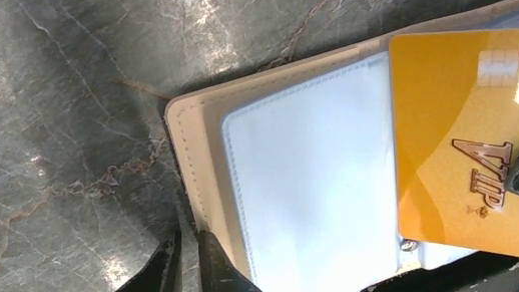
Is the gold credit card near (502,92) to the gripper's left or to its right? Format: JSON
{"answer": "right"}
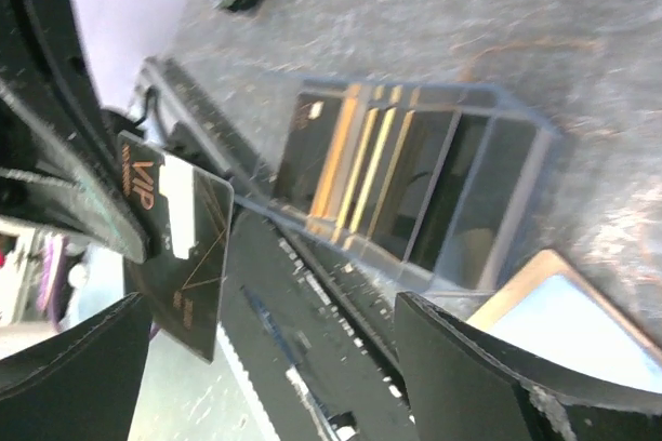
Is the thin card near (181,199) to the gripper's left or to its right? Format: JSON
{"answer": "left"}
